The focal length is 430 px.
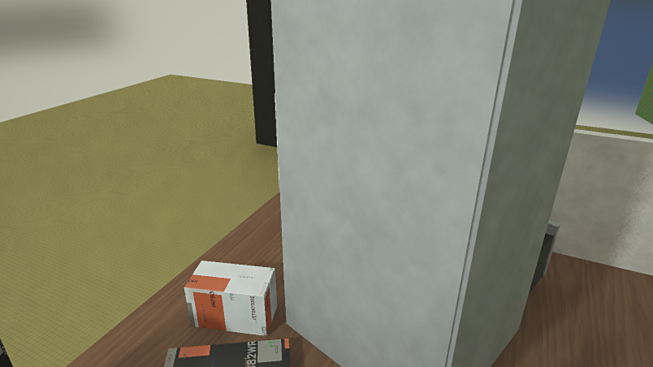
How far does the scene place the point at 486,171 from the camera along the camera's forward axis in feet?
1.173

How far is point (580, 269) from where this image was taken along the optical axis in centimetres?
80.3

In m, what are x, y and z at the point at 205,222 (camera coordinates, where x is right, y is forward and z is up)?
(-0.741, 2.593, -0.237)

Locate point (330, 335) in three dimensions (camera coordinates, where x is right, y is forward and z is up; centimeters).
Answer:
(0.4, 59.6, -21.2)

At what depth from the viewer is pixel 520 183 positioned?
43.1 cm

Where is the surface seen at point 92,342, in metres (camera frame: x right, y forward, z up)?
(-0.977, 1.750, -0.662)

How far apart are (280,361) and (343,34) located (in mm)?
434

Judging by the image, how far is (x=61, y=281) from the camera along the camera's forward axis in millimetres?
2086

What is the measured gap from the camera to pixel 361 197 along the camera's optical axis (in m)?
0.463

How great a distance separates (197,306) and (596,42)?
0.617 m

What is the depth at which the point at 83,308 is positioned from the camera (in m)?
1.924

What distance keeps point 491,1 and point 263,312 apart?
19.62 inches

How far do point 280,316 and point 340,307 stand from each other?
168 millimetres

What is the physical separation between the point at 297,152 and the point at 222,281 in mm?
255

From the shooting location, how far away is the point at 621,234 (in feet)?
2.575

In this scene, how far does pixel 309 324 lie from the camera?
626mm

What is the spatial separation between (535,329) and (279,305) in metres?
0.402

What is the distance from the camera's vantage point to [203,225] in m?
2.560
